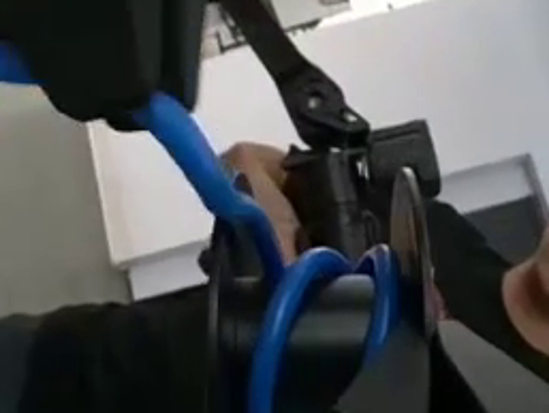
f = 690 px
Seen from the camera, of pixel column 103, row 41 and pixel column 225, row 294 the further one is pixel column 225, row 294.
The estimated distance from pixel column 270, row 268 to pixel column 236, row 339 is 17 mm.
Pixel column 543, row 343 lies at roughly 830 mm from the camera.
